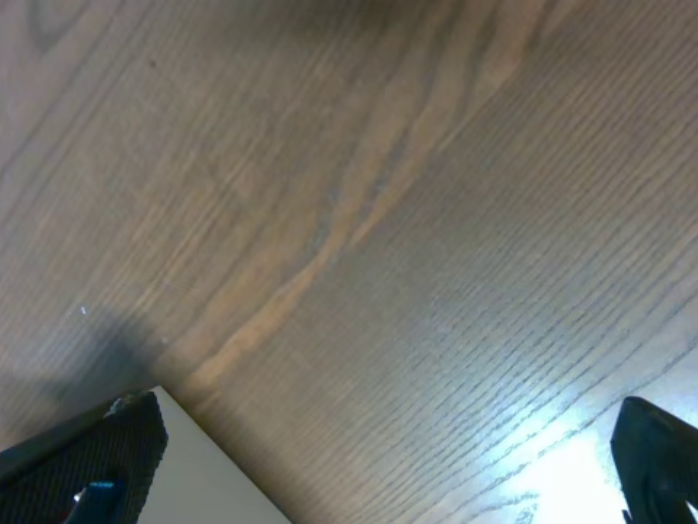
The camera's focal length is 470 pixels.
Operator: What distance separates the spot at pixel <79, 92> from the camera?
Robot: It's roughly 33.1 centimeters from the lens.
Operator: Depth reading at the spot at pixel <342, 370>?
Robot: The spot at pixel <342, 370> sits about 29.7 centimeters away.
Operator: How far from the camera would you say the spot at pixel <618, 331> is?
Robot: Looks like 23.9 centimeters.
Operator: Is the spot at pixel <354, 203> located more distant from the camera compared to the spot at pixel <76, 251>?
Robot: no
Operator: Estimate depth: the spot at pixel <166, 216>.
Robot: 32.2 centimeters, roughly.
